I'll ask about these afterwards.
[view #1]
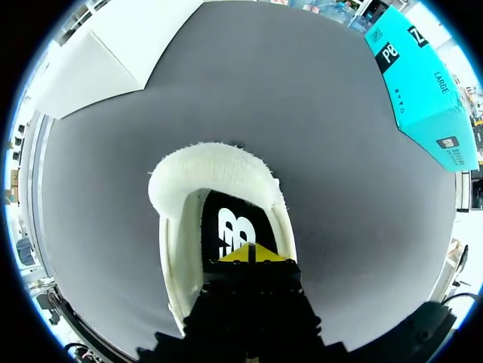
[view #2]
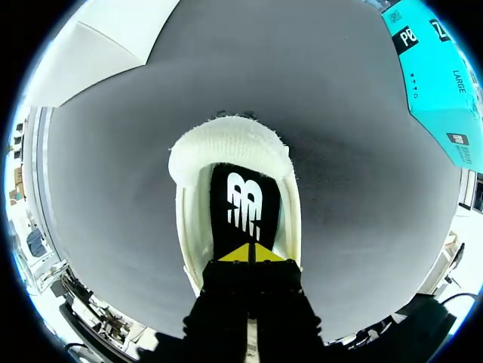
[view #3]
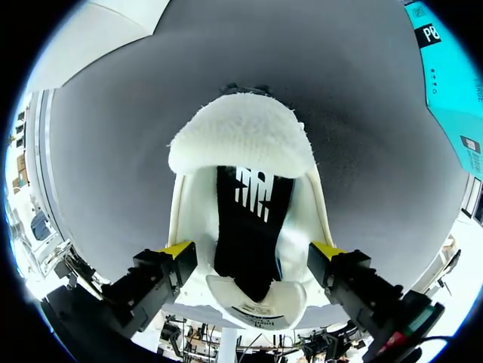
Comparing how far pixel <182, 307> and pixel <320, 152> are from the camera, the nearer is pixel <320, 152>.
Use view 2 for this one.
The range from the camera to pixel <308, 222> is 6.9 inches.
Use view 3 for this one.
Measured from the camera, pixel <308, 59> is 4.4 inches away.
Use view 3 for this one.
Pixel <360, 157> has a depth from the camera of 5.8 inches.
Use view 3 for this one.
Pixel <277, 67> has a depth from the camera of 4.7 inches.
